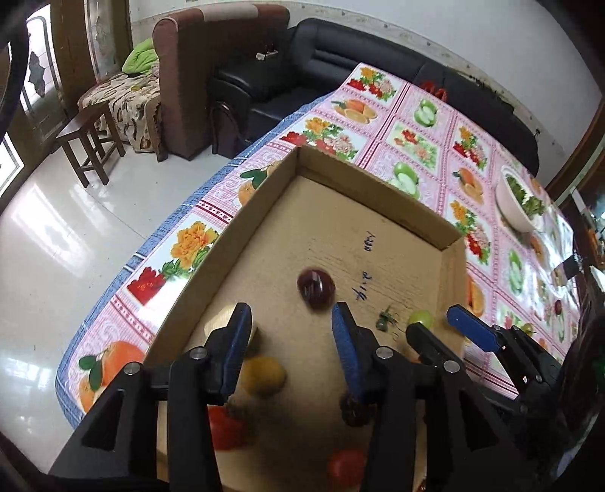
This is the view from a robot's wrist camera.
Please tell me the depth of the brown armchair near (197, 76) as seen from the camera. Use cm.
87.3 cm

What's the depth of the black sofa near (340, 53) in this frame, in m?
1.001 m

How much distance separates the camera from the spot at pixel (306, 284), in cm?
16.2 cm

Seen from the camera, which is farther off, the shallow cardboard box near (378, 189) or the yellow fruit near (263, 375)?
the shallow cardboard box

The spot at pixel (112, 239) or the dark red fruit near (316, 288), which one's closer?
the dark red fruit near (316, 288)

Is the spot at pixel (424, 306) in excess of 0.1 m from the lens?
yes

